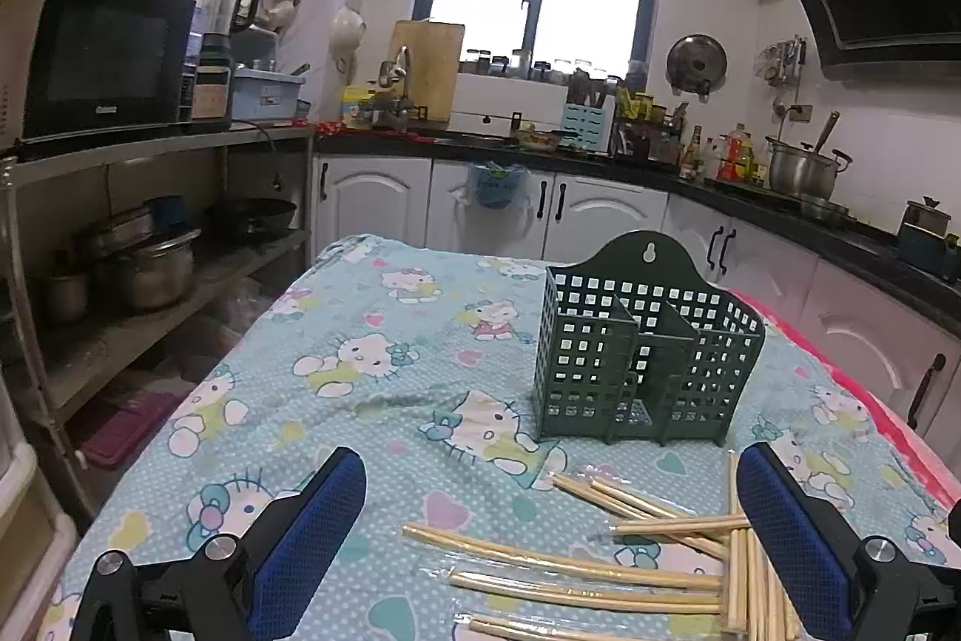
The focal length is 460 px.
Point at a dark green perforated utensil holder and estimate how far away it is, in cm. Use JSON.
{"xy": [683, 365], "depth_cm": 34.5}
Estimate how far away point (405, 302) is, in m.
0.564
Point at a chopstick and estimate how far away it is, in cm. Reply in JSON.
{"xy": [444, 539], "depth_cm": 24.4}
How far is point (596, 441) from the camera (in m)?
0.361
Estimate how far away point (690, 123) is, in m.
1.889
